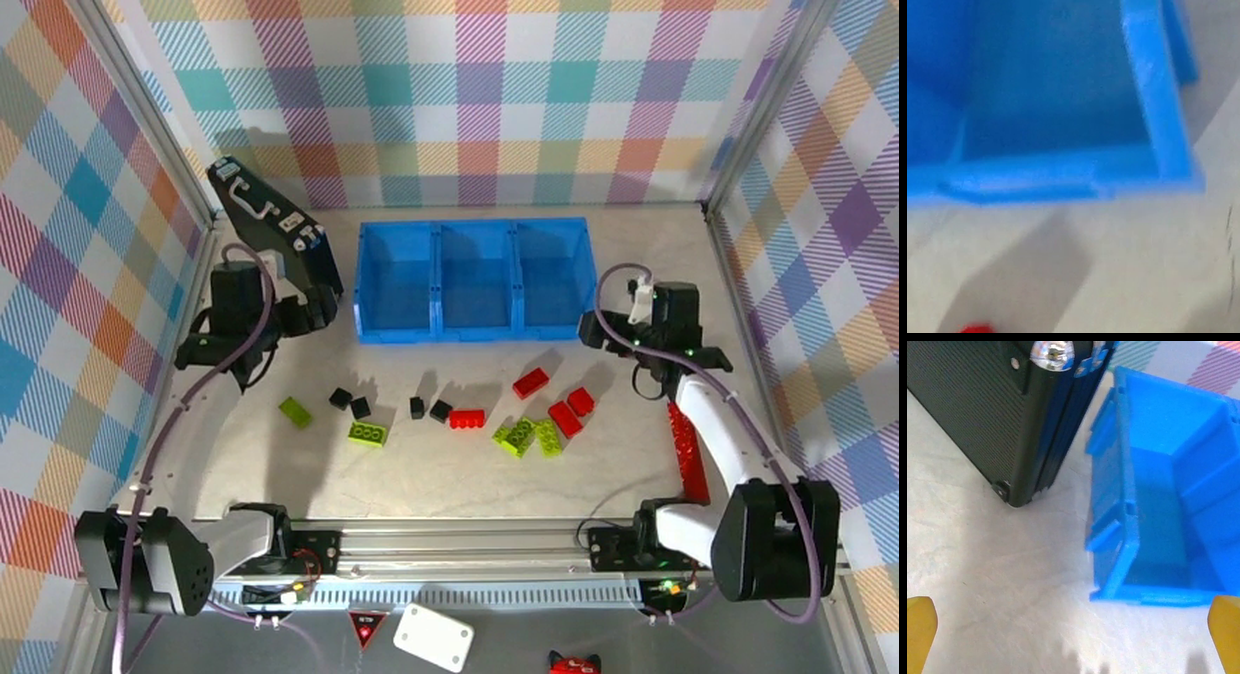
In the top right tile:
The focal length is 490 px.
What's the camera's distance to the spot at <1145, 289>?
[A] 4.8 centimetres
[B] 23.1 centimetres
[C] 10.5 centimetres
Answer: [B]
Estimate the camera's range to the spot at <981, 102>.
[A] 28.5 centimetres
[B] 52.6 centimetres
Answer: [A]
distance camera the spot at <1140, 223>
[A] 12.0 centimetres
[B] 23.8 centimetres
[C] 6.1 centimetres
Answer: [B]
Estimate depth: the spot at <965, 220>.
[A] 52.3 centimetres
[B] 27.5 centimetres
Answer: [B]
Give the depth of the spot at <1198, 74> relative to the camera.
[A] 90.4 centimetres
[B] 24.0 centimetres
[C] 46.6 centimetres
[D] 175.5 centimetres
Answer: [B]
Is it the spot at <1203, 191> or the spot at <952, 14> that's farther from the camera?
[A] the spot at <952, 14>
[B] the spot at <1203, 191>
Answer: [A]
